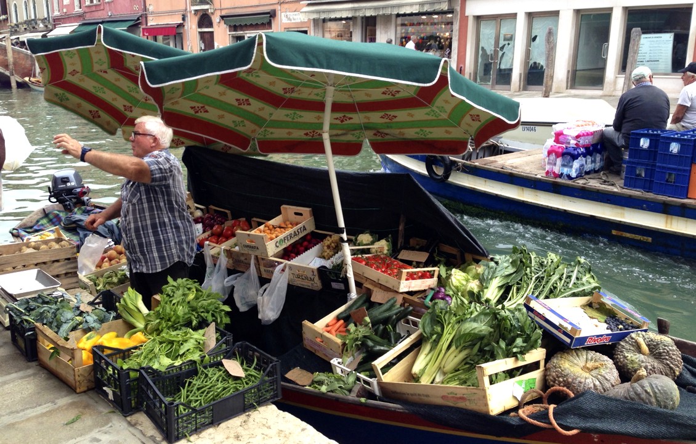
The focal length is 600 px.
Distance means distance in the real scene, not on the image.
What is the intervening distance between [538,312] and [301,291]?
1.84 metres

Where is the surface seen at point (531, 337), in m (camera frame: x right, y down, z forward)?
(1.02, 0.64, 3.36)

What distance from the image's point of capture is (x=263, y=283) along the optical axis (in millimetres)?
4984

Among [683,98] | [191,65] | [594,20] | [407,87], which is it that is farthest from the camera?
[594,20]

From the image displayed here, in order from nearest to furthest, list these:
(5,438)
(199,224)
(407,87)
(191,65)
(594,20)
(5,438)
(191,65)
(407,87)
(199,224)
(594,20)

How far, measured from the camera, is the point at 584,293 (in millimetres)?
3982

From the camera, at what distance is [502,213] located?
9.96 m

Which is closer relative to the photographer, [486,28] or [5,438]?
[5,438]

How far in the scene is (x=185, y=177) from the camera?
1352 centimetres

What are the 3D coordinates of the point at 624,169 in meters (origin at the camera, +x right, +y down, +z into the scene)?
(3.89, -0.74, 8.47)

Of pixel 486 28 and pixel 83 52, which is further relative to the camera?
pixel 486 28

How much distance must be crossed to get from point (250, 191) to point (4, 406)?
3.11 meters

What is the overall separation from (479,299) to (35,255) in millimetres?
3428

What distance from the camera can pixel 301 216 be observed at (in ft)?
17.0

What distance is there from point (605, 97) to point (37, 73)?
31250 mm

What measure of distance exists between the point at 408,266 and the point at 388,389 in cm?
113

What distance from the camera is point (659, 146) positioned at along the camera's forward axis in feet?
24.8

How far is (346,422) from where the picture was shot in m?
3.59

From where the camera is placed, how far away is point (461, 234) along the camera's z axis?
441 centimetres

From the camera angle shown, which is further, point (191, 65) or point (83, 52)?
point (83, 52)

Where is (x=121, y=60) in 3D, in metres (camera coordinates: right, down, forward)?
(-1.71, -1.21, 4.54)

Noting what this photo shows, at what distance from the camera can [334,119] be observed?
4812 mm

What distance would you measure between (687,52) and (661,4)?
1581mm
